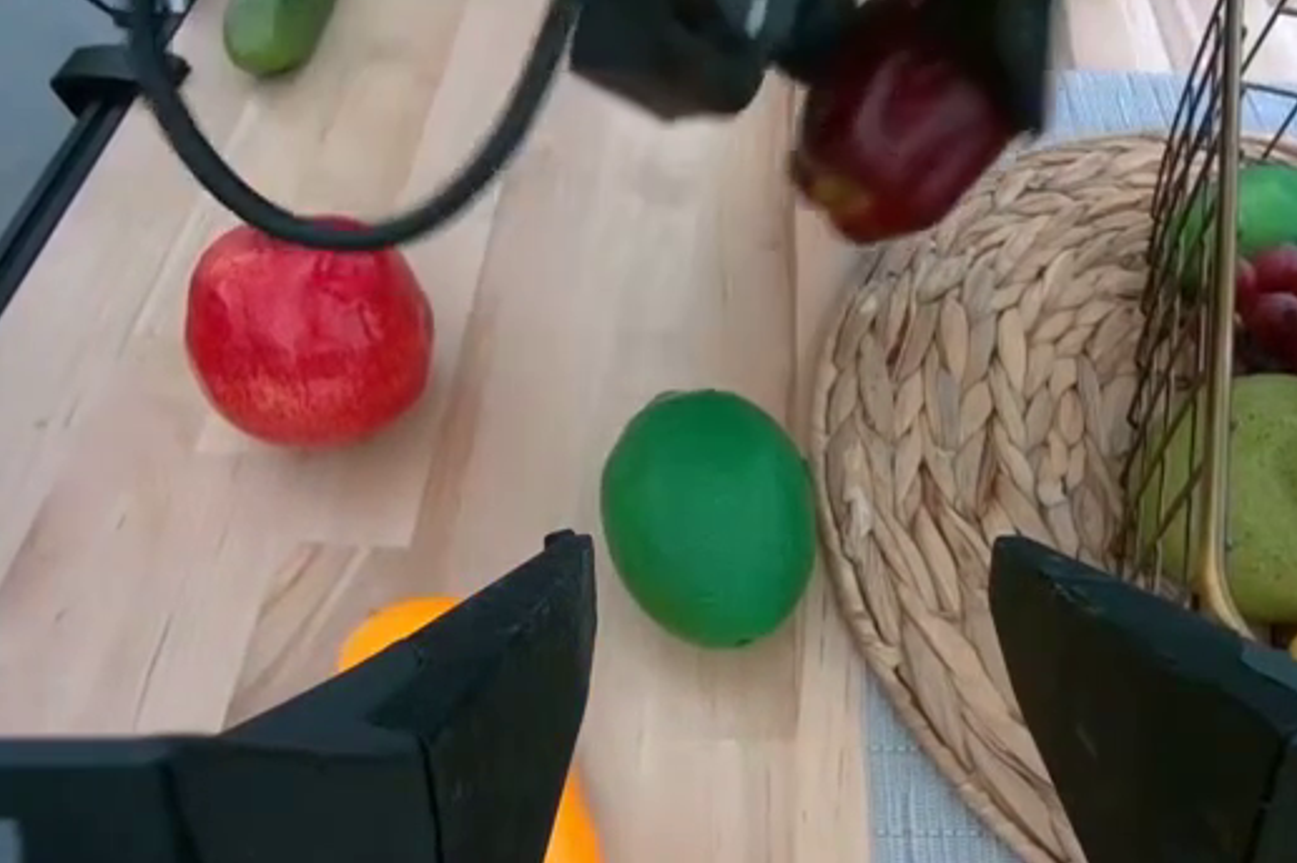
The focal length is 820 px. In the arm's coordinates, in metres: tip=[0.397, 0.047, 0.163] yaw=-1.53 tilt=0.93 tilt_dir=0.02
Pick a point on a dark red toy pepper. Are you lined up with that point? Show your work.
Dark red toy pepper: pixel (906, 124)
Where the gripper would land if it went straight down: (751, 780)
Offset right in the image ≈ 0.040 m
Offset up in the image ≈ 0.151 m
Image right, in the arm's axes = (cos(yaw), sin(yaw)) = (cos(-1.53), sin(-1.53)) = (0.041, -0.999)
Image up, in the arm's axes = (-sin(yaw), cos(yaw)) = (0.999, 0.041)
Move = offset right · image right + offset up · image up = 0.040 · (0.041, -0.999) + 0.151 · (0.999, 0.041) = (0.152, -0.034) m
Target = tip + move = (0.397, 0.047) + (0.152, -0.034) = (0.549, 0.013) m
Length of the move = √(0.152² + (-0.034)²) = 0.156 m
Lined up (within 0.02 m)? 0.156 ≥ 0.02, so no
